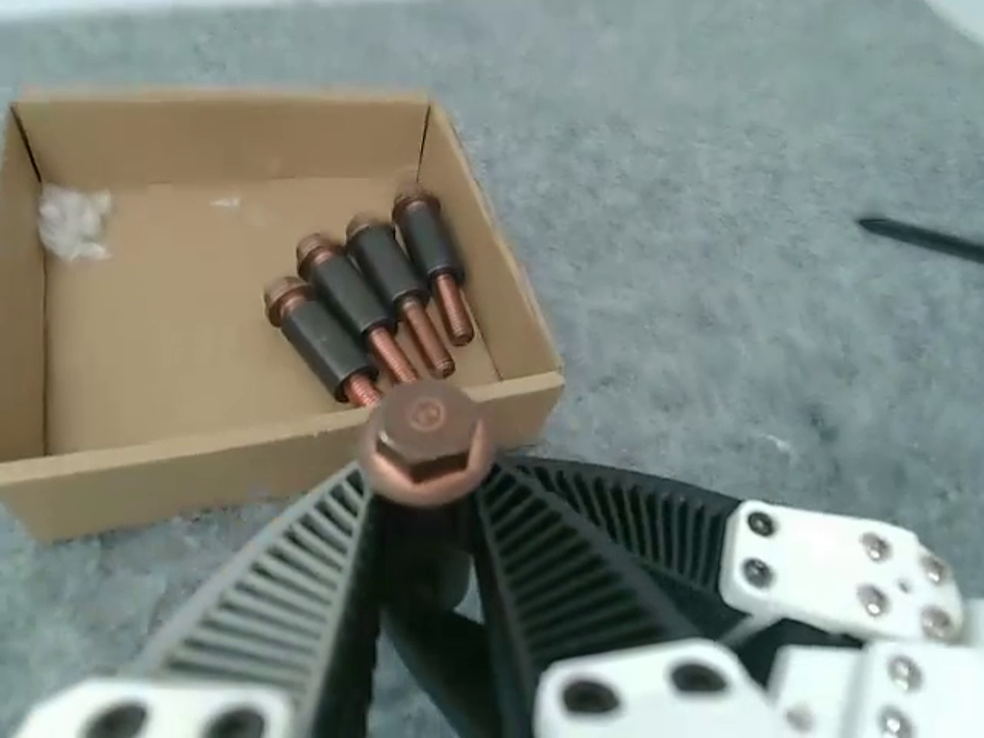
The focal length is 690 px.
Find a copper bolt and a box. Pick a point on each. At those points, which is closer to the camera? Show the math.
Copper bolt: at (425, 445), depth ≈ 10.8 cm
Box: at (220, 160), depth ≈ 28.0 cm
Depths: 10.8 < 28.0
Closer: copper bolt
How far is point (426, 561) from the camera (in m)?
0.12
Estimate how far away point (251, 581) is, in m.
0.09
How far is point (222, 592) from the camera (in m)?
0.09
